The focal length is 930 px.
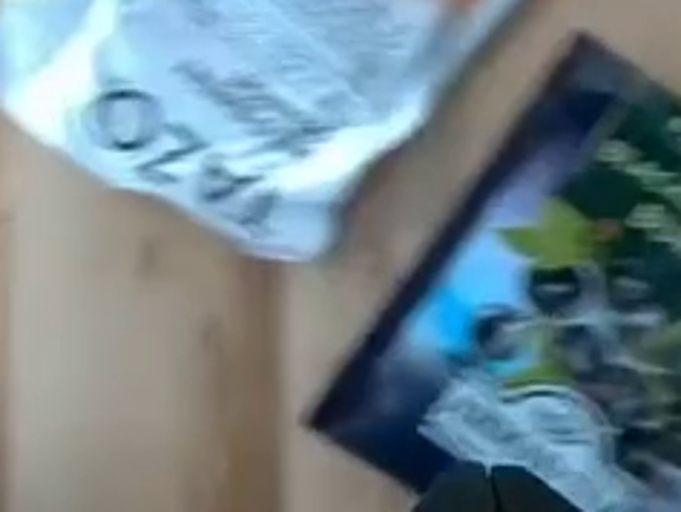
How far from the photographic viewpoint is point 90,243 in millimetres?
154

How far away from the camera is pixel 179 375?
149mm

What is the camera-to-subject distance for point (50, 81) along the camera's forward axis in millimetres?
154

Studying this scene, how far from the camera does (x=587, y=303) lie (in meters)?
0.143

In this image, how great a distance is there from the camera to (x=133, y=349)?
0.150 m

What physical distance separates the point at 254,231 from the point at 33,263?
37mm

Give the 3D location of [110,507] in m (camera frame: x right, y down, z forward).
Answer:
(-0.036, 0.039, 0.146)

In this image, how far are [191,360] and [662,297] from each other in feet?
0.246

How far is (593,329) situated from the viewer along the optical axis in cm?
14.2

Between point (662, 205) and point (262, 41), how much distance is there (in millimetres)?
68

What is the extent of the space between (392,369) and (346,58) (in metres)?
0.049

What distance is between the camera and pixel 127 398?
0.149m

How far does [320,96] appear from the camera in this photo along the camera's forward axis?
150mm

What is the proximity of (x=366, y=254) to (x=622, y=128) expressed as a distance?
4.6 centimetres

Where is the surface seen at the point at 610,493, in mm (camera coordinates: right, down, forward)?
(41, 36, 137)

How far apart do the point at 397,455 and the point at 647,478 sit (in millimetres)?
39

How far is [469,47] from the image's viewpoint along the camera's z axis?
15.3 centimetres

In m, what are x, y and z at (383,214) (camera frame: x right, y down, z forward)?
(0.007, -0.006, 0.151)
